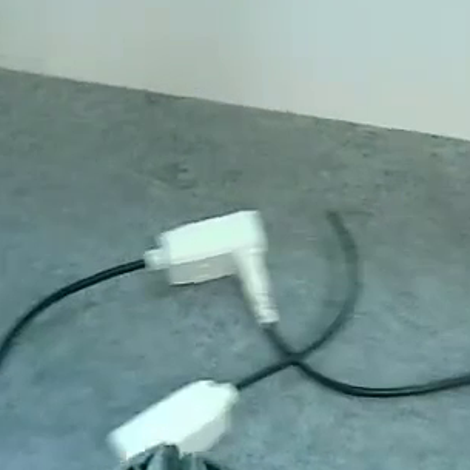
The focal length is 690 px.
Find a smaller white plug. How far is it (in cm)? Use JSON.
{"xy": [174, 416], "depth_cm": 29.9}
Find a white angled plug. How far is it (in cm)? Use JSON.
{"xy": [207, 251], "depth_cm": 35.0}
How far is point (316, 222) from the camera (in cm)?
38.7
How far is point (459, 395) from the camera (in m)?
0.327
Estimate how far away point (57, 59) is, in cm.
45.9
